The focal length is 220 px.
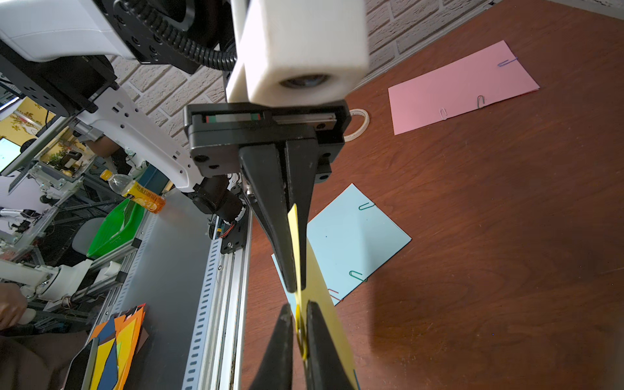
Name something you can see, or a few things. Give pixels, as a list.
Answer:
- yellow wire paperclip [300, 332]
- thin yellow sheet [318, 287]

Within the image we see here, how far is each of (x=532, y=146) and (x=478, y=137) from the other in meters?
0.06

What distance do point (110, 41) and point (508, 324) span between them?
448 millimetres

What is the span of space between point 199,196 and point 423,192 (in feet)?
1.39

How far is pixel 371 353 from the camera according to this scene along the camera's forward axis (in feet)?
0.89

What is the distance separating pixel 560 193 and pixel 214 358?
0.55m

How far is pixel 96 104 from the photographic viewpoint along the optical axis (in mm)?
324

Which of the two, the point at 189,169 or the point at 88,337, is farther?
the point at 88,337

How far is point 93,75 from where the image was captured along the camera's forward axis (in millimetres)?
314

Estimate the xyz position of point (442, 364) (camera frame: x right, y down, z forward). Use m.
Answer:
(0.152, 0.173, 0.235)

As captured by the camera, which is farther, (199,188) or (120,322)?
(120,322)

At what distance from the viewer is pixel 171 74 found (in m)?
0.60

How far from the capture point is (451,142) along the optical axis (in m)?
0.36

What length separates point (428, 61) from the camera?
48.7 cm

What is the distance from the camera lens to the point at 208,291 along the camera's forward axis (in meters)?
0.47

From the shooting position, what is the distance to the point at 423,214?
12.79 inches

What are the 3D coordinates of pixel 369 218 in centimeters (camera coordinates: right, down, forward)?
(11.4, 4.2, 36.5)
